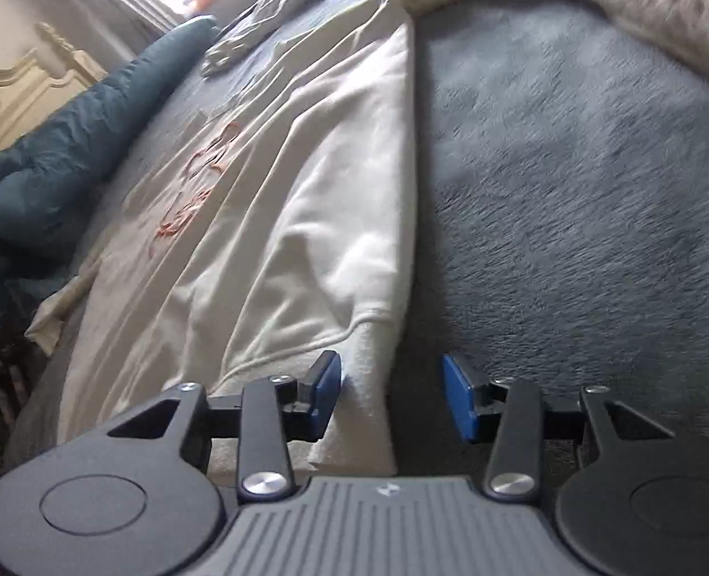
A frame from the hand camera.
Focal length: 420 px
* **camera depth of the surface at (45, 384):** 54.5 cm.
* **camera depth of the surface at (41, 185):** 84.1 cm.
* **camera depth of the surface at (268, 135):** 33.7 cm.
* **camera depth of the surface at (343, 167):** 24.5 cm.
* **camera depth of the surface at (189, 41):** 128.0 cm.
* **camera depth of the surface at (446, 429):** 13.7 cm.
